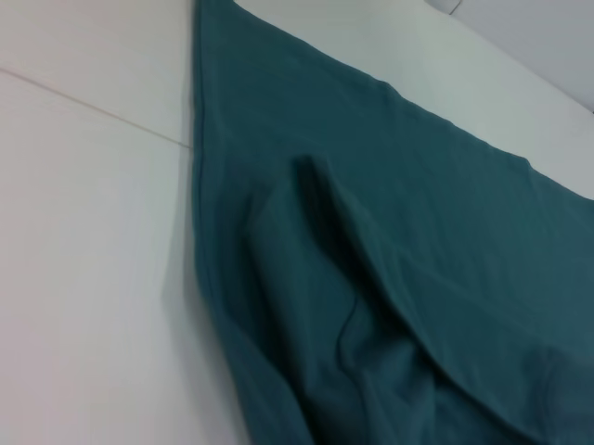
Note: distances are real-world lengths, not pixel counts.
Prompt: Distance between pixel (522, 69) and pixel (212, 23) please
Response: 701 millimetres.

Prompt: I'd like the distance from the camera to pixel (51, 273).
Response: 210 millimetres.

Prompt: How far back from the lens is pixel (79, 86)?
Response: 286 millimetres.

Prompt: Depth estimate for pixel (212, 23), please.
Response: 403 millimetres.

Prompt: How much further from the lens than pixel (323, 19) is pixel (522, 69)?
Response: 385 millimetres.

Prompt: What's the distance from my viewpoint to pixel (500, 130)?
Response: 653 millimetres.

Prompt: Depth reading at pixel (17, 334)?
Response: 189 millimetres.

